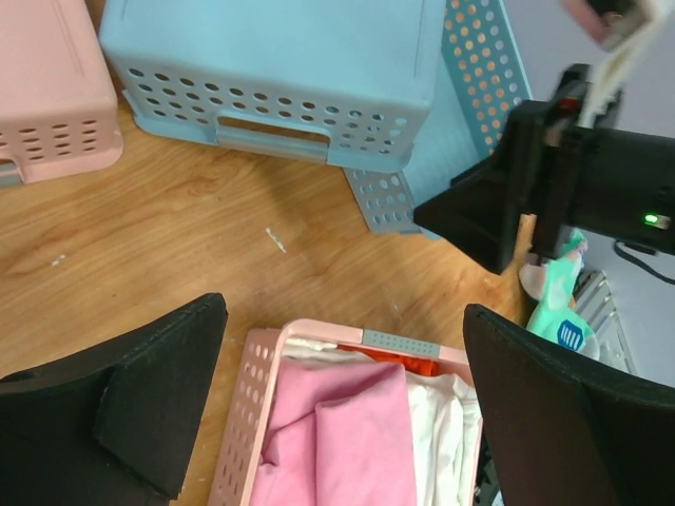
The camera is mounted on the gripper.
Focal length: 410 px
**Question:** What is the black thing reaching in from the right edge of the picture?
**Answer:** It looks like another robot arm with a black gripper and a small green light.

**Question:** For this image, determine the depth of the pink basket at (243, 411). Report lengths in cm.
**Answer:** approx. 29.6 centimetres

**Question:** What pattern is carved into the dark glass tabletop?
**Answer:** The tabletop is wood-look, not dark glass.

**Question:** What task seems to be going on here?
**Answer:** Robot grippers seem to be handling or sorting cloth items and storage baskets on a table.

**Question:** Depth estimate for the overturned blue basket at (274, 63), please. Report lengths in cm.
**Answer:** approx. 22.9 centimetres

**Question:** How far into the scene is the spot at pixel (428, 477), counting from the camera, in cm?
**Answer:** approx. 35.0 centimetres

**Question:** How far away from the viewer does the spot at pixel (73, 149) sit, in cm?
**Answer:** approx. 24.4 centimetres

